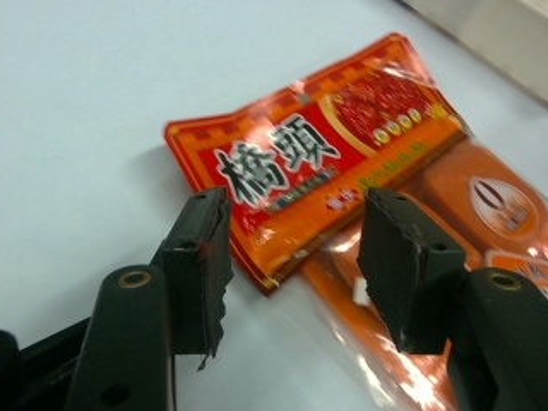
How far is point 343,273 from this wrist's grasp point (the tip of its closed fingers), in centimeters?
6.2

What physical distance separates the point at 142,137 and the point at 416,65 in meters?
0.179

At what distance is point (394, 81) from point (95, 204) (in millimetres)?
186

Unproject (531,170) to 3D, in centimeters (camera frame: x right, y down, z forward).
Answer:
(16.9, -2.3, 24.8)

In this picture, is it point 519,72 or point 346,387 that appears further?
point 519,72

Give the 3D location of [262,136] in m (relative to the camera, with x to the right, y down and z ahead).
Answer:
(-0.006, -0.035, 0.187)

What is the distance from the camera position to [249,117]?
0.627 feet

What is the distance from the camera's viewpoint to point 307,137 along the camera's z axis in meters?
0.195

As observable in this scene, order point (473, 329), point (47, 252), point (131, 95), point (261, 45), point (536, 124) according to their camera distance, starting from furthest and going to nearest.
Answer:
point (536, 124) → point (261, 45) → point (131, 95) → point (47, 252) → point (473, 329)

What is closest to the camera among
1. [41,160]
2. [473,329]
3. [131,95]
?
[473,329]

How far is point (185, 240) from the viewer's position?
7.7cm

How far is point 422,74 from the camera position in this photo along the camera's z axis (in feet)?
0.798

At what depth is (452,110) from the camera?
24.0 cm

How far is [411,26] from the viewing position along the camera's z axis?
313 mm

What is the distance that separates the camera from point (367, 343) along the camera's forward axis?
15.7 centimetres

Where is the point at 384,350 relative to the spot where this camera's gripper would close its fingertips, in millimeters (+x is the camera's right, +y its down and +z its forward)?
(39, 53, 41)

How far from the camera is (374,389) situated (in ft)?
0.491

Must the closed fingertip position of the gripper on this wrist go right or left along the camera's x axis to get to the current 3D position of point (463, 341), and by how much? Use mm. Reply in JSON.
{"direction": "right", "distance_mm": 30}

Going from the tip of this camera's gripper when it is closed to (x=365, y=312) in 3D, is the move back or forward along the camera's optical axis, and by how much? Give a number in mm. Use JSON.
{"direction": "forward", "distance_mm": 46}

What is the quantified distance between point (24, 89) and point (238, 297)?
6.08 inches

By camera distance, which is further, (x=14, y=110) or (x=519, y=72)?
(x=519, y=72)

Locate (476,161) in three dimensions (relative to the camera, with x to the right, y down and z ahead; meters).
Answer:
(0.111, -0.024, 0.207)

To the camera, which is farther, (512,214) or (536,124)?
(536,124)

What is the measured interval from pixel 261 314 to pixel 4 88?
17.3 centimetres

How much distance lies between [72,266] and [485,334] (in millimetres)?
143

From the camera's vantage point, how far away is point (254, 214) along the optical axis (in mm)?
165
